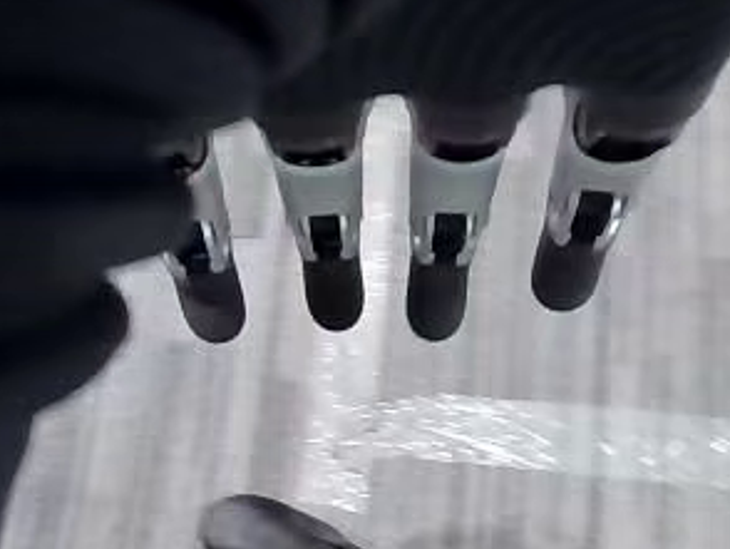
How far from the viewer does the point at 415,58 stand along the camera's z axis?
9.4 centimetres

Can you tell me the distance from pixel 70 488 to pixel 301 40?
661 mm

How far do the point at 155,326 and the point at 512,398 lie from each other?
0.322 meters

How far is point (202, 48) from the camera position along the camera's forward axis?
0.065m

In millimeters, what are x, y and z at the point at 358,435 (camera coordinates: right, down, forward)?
(-4, 135, 641)

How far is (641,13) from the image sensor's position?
0.298 ft

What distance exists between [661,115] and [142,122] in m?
0.080

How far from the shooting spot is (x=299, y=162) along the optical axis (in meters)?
0.140

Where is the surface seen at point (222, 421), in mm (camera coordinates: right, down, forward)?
(-123, 126, 659)

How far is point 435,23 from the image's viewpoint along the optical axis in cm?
8.6

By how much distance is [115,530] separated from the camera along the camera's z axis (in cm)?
63.0

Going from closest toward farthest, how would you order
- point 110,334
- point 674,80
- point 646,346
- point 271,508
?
point 110,334, point 674,80, point 271,508, point 646,346

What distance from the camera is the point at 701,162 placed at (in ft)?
2.341

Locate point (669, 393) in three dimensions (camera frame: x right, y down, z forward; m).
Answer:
(0.245, 0.097, 0.630)

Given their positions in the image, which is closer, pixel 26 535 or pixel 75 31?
pixel 75 31

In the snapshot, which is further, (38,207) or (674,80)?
(674,80)

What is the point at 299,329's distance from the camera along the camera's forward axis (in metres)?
0.686

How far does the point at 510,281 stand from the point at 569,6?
1.991 ft

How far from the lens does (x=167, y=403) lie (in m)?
0.670

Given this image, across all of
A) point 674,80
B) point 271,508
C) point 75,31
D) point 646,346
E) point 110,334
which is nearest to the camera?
point 75,31

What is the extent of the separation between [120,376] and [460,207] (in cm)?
58.4

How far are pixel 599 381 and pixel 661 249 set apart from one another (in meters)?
0.127

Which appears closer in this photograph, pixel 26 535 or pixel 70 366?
pixel 70 366
